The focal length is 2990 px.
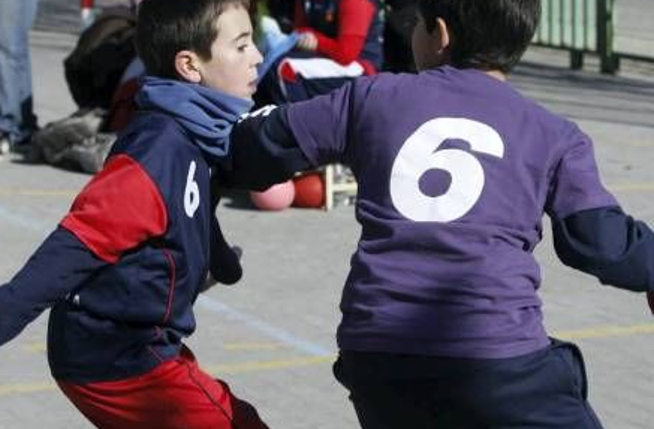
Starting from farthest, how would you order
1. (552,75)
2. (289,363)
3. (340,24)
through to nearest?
(552,75) → (340,24) → (289,363)

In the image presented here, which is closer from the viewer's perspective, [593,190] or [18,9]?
[593,190]

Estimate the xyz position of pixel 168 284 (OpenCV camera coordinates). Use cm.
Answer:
(-33, 15, 619)

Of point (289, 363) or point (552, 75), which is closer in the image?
point (289, 363)

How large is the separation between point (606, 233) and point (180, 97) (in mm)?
1046

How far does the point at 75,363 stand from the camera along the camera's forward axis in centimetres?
625

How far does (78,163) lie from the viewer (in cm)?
1552

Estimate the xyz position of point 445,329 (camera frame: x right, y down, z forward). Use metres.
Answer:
(0.22, 0.22, 5.64)

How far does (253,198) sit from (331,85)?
65 centimetres

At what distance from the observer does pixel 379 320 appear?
5.71 m

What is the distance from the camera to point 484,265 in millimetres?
5659

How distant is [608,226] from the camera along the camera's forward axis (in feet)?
18.5

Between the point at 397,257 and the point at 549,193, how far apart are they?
327mm

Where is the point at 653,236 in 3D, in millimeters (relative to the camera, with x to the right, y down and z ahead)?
(626, 43, 5742)

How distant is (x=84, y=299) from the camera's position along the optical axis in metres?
6.17

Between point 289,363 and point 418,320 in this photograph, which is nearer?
point 418,320

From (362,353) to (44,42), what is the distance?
19.0 meters

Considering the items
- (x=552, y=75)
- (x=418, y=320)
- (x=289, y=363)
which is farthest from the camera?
(x=552, y=75)

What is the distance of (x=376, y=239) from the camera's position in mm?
5753

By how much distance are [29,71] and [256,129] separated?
34.6 feet

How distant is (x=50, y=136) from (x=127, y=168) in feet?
31.6

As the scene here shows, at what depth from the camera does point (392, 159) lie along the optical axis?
5.71 meters

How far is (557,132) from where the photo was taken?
576 cm
